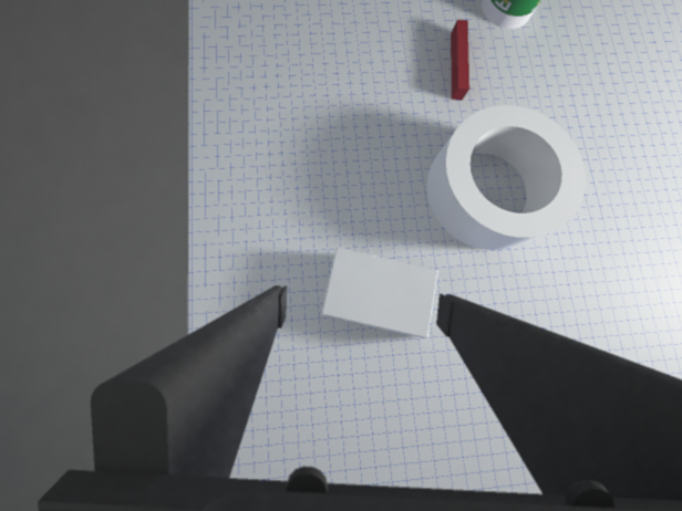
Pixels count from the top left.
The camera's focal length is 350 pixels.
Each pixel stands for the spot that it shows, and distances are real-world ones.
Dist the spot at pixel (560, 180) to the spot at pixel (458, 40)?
17.2 centimeters.
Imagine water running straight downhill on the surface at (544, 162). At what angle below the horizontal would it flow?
90°.
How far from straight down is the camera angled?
12°.
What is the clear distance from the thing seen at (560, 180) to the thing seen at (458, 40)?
3.9 centimeters.
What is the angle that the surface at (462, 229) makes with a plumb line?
0°.
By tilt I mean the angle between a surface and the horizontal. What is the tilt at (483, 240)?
90°.
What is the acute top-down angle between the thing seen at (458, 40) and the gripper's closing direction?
89°.
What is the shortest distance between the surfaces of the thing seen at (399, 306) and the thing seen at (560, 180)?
4.4 centimeters.
